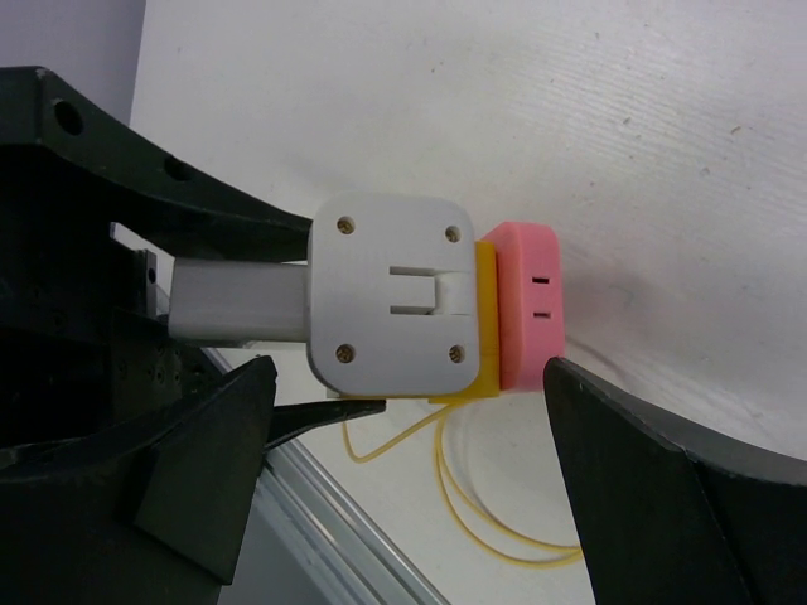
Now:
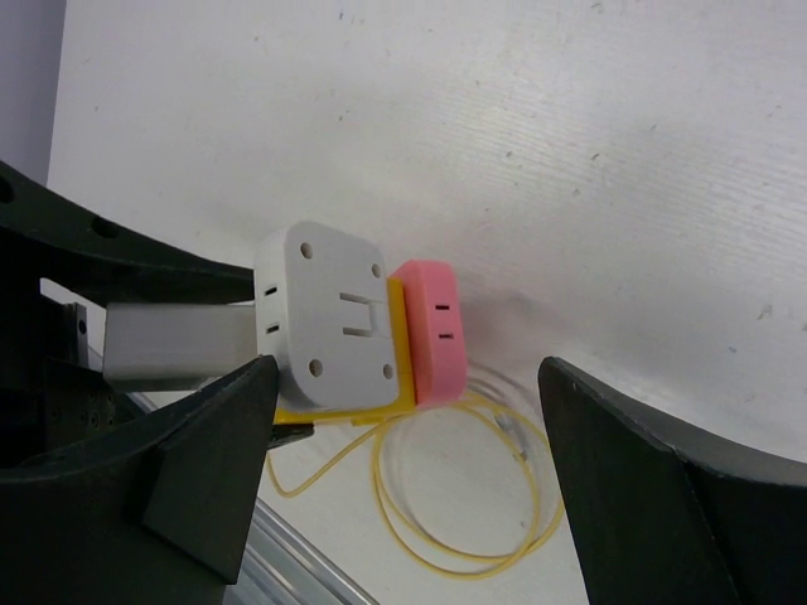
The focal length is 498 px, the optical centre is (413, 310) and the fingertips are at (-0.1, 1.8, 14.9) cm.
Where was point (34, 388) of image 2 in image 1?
[101, 341]
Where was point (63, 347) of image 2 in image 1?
[132, 296]
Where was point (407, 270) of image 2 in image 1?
[502, 233]
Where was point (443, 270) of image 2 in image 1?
[545, 235]
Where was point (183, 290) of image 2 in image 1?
[257, 243]
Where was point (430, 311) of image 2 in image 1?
[525, 284]
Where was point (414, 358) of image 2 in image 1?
[502, 336]
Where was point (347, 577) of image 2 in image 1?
[396, 549]
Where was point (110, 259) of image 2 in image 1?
[182, 204]
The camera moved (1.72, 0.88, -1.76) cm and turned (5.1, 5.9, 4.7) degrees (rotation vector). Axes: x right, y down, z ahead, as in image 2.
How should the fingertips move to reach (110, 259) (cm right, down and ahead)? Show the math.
Same point in image 1: (182, 204)
Lens distortion: small
Without the rotation = (182, 204) rotated by (-5.1, -5.9, -4.7) degrees = (113, 267)
Shift in y = 267 - 259 = 8 px, too small to triangulate
Depth ~ 16.2 cm
Right of the camera = (x - centre x) * depth / focal length = (110 - 413) * 16.2 / 498 = -9.9 cm
Down from the camera = (y - centre y) * depth / focal length = (259 - 310) * 16.2 / 498 = -1.7 cm
From the fingertips = (right, down, depth) - fingertips = (-9.9, -1.7, 16.2) - (-0.1, 1.8, 14.9) = (-9.8, -3.5, 1.3) cm
Would closing now pinch that exact spot? no
